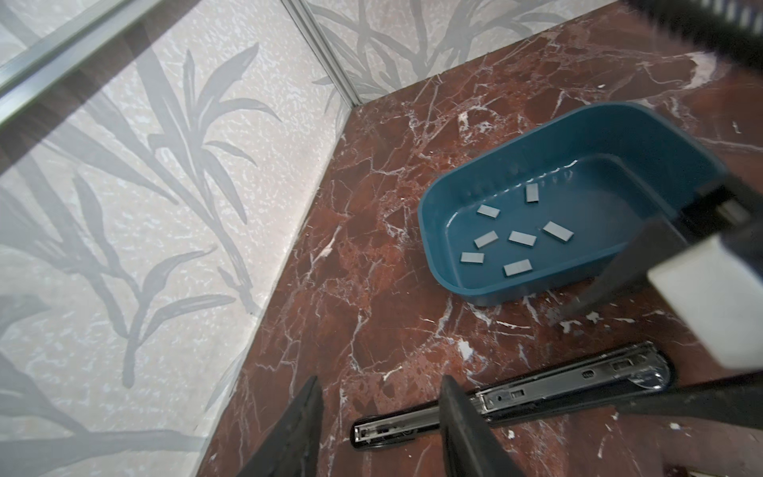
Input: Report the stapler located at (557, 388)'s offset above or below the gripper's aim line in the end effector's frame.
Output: It's 11.6 centimeters down.
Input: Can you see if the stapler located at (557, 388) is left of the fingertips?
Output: no
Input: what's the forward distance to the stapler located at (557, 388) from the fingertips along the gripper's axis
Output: The stapler located at (557, 388): 8.2 centimeters.
